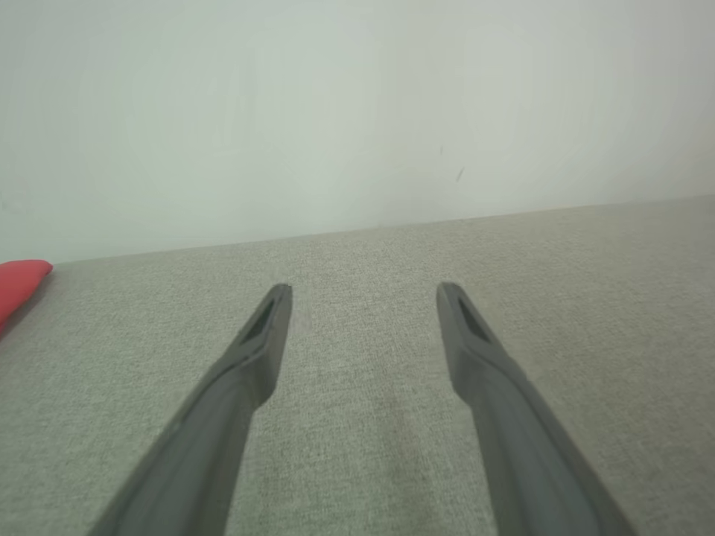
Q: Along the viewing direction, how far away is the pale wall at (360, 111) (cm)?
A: I'd say 46.0 centimeters.
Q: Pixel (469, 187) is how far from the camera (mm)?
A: Its depth is about 534 millimeters.
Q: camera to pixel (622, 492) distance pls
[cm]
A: Approximately 12.8 centimeters.
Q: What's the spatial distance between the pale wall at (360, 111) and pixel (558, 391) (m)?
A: Just about 0.401 meters.
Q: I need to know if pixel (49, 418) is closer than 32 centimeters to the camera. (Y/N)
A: Y
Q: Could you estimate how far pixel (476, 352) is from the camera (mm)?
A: The camera is 79 millimeters from pixel (476, 352).
